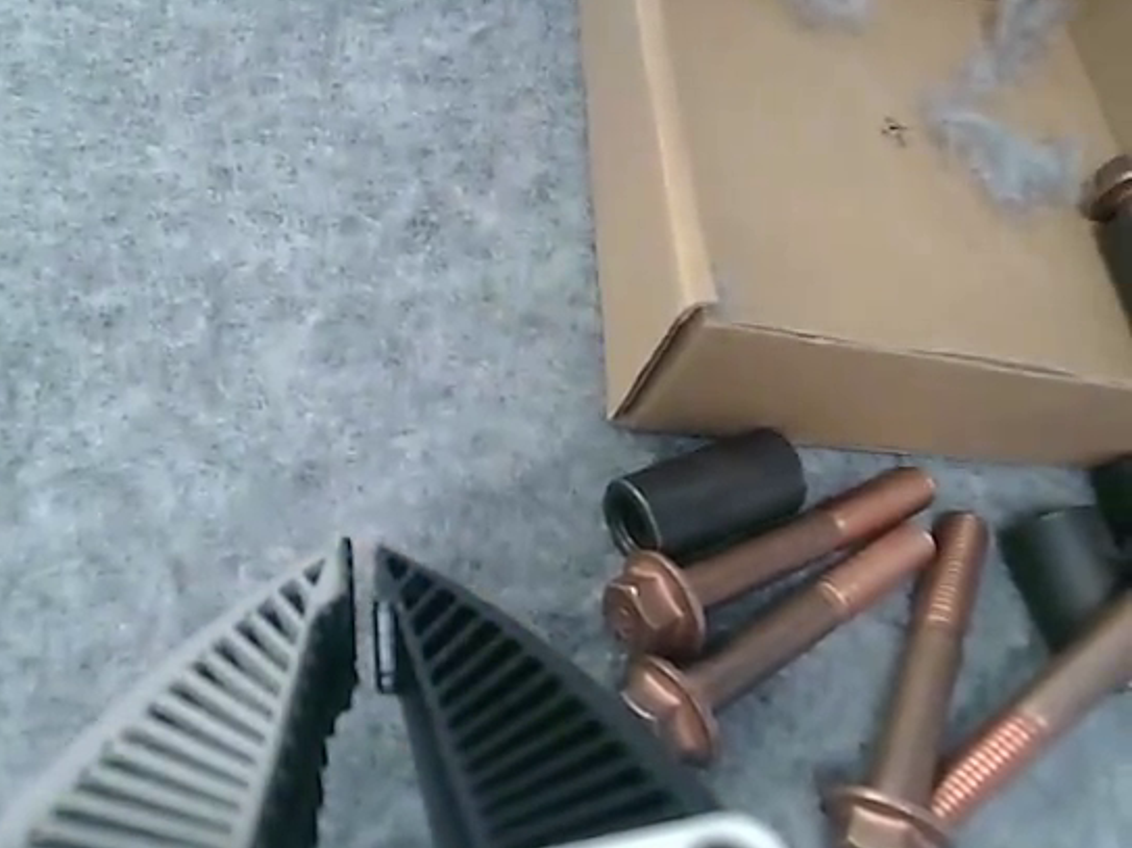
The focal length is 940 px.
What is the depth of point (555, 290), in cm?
20.6
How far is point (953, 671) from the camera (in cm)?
17.4
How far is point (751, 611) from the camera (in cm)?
17.6
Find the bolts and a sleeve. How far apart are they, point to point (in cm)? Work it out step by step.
Bolts: at (799, 630), depth ≈ 16.9 cm
Sleeve: at (705, 492), depth ≈ 17.1 cm
Difference in the image plane ≈ 2.9 cm
Depth difference = 17.1 - 16.9 = 0.2 cm
Straight-line distance = √(difference in the image plane² + depth difference²) = √(2.9² + 0.2²) = 2.9 cm
